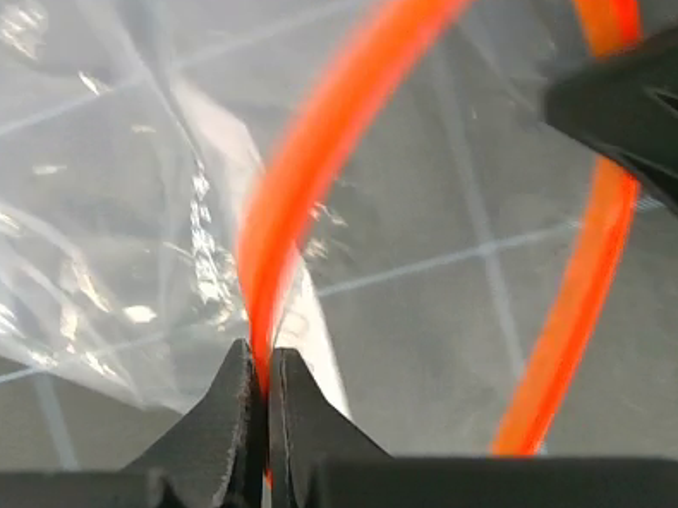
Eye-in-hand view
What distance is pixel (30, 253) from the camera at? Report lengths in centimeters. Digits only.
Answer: 29.6
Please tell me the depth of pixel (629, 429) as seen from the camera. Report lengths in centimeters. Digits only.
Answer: 27.3
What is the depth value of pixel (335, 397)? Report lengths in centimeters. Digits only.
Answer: 28.6
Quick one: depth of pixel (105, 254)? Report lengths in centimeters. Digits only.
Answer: 29.2
